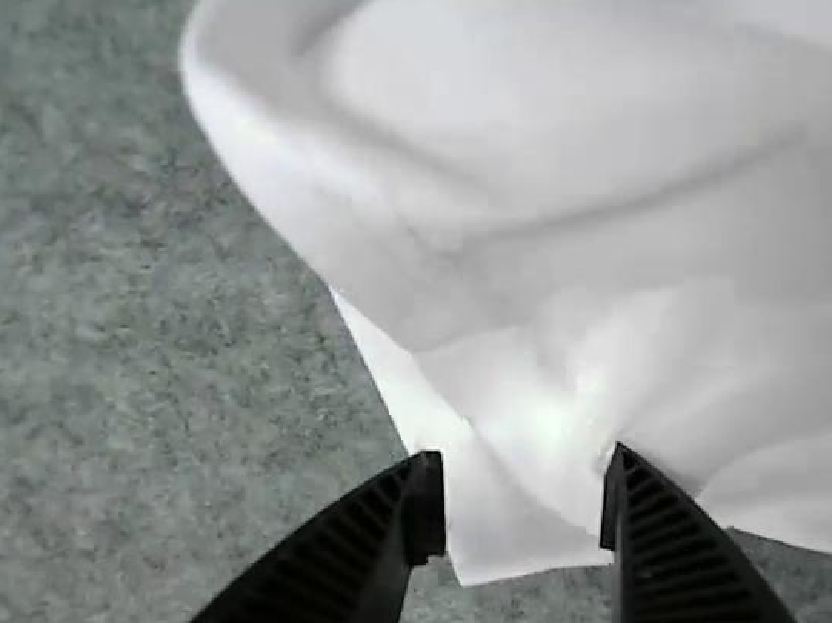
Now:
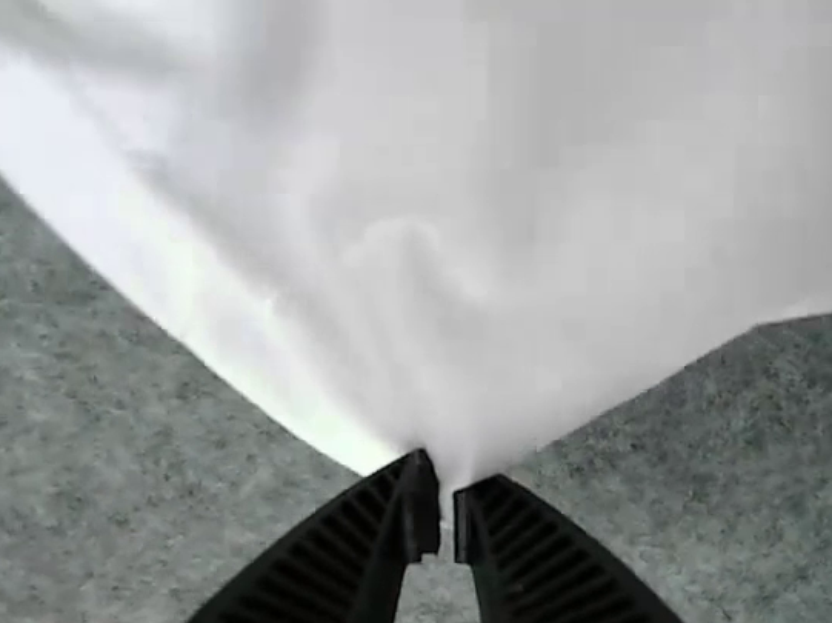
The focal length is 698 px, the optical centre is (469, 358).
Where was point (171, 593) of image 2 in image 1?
out of view
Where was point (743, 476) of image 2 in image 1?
out of view
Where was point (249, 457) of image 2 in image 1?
hidden
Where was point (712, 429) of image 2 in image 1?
out of view
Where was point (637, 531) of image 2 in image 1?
out of view
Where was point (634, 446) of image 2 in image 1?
out of view
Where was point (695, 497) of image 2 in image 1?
out of view
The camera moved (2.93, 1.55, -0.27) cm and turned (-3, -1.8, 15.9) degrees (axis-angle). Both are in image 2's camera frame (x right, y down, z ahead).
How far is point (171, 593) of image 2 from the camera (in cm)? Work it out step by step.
Match in image 1: out of view, so can't triangulate
Depth ≈ 17.3 cm
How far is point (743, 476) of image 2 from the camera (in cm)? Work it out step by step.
Match in image 1: out of view, so can't triangulate
Depth ≈ 16.7 cm
